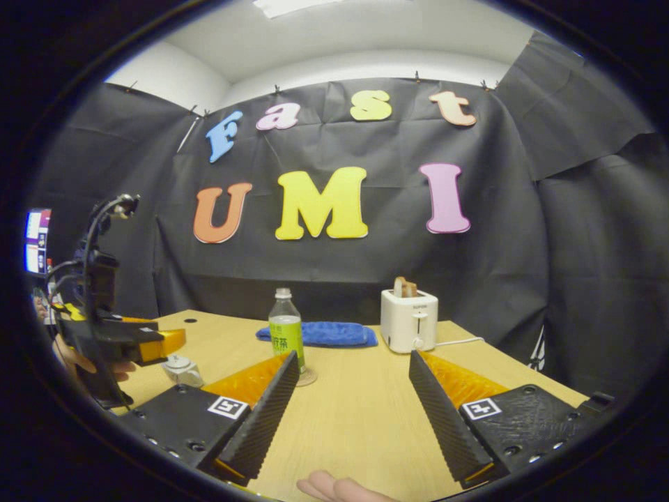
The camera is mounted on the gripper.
- quick check: the point at (433,325) or the point at (267,202) closer to cam?
= point at (433,325)
- How far back is the point at (263,305) relative to the point at (205,362), as seen by the camera (millimeters)? No need to be exact. Just the number.
= 415
- What distance is there between the point at (263,305) and the point at (267,202) (millimeters)? No need to be exact. Just the number.
= 472
- closest to cam between the point at (538,190) and the point at (223,222)?
= point at (538,190)
- How far does the camera sit from the point at (326,217) (millimeters)? No need to be exact. Just the number.
= 811
